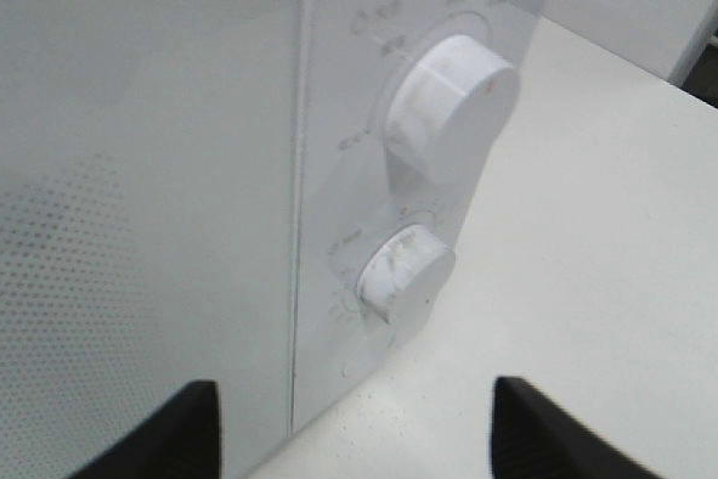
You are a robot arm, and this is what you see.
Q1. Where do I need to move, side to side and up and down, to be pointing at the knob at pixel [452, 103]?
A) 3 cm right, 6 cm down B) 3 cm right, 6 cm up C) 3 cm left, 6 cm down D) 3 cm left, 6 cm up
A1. B

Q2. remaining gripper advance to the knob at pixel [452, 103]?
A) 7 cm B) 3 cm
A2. A

